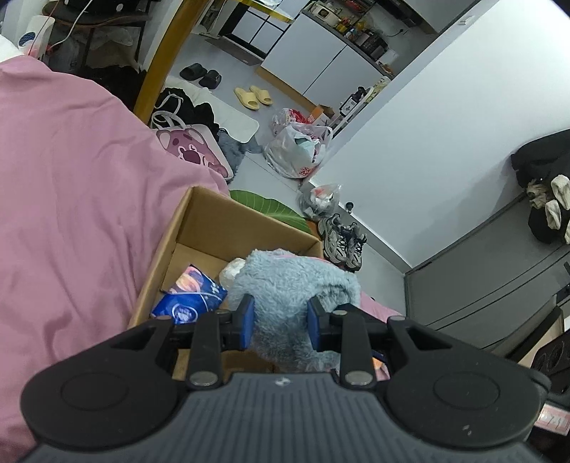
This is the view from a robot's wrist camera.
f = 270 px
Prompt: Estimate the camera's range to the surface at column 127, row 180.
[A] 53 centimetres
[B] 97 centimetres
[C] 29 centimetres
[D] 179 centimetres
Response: C

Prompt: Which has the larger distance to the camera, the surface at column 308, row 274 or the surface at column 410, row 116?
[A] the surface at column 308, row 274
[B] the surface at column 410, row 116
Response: B

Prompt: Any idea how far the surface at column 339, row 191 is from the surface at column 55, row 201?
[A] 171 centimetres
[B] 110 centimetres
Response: B

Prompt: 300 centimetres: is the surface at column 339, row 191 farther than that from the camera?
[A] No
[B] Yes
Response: A

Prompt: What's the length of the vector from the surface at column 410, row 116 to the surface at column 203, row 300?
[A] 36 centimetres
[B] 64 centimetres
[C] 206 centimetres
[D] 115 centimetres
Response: D

